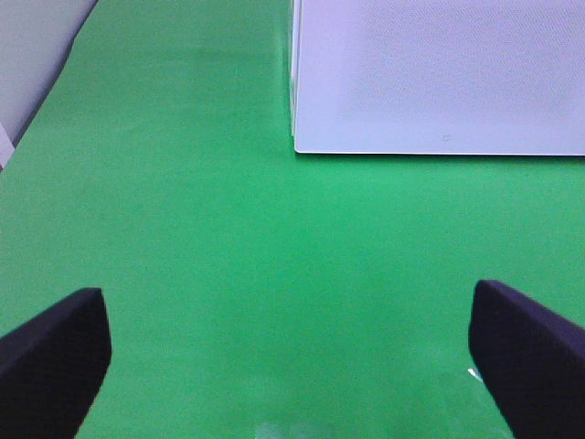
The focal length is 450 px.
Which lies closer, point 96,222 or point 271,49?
point 96,222

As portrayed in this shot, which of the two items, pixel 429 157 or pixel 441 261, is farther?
pixel 429 157

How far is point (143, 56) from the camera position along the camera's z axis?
65.7 centimetres

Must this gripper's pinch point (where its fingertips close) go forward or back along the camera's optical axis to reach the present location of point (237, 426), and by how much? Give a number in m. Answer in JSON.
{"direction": "forward", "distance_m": 0.208}

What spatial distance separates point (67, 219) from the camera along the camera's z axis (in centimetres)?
45.6

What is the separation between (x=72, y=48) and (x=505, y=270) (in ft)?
2.135

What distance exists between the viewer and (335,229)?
1.472 feet

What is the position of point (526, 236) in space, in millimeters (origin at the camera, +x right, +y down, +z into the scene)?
(229, 36, 443)

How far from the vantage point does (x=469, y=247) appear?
1.426ft

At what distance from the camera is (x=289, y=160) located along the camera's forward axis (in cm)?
51.3

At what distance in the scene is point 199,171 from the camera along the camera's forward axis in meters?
0.503

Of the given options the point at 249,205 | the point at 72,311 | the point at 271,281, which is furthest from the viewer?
the point at 249,205

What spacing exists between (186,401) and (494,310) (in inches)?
11.46

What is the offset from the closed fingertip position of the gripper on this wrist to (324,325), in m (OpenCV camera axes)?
(0.028, 0.074, 0.260)

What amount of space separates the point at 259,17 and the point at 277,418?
1.990 feet

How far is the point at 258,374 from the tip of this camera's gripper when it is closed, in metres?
0.257

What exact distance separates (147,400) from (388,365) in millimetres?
186

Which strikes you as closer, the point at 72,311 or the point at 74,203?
the point at 72,311

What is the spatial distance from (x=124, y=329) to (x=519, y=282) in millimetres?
347

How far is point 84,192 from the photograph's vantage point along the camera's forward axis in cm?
48.0

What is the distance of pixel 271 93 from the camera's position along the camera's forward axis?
23.53 inches

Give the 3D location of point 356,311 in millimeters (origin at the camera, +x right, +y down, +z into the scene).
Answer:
(57, 96, 389)

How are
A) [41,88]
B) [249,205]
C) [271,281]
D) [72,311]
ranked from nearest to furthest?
[72,311]
[271,281]
[249,205]
[41,88]

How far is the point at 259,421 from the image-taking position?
1.087 feet

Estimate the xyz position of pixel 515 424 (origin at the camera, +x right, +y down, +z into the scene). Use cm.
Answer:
(5.1, 5.1, 10.4)

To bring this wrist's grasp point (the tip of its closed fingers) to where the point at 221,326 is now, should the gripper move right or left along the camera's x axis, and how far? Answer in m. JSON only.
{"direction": "left", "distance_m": 0.058}

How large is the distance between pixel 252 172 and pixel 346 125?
0.115 metres
